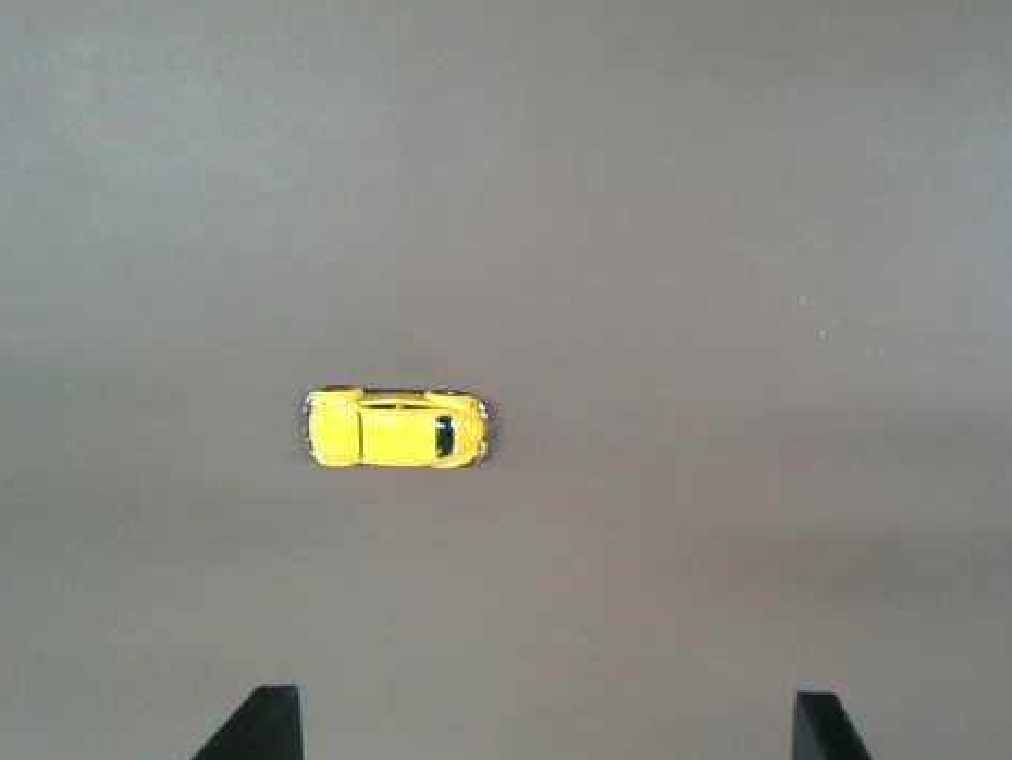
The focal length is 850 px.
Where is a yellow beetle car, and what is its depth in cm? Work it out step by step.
Pixel: (355, 423)
Edges: (303, 426), (488, 426)
Size in the image = 488 - 303 = 185 px
Physical size ≈ 11.0 cm
Depth = focal length · physical size / size in the image = 850 · 11.0 / 185 = 50.5 cm
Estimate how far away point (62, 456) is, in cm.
52.8
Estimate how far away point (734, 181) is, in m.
0.50
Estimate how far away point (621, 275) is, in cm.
51.0
